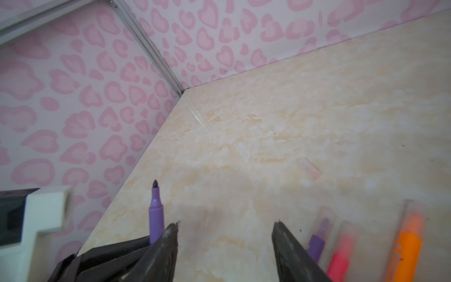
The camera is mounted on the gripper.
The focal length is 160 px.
In the camera view, does sliding the orange pen at pixel column 406, row 252 away from the purple pen at pixel column 155, row 209 mean moving it left or right? -> right
An instruction says 'move ___ from the orange pen at pixel column 406, row 252 to reach the purple pen at pixel column 155, row 209' in the camera's view. Which word would make it wrong, left or right? -> right
Suppose the image is rotated 180 degrees. Which of the orange pen at pixel column 406, row 252 or the purple pen at pixel column 155, row 209 would end up nearer the top edge? -> the orange pen
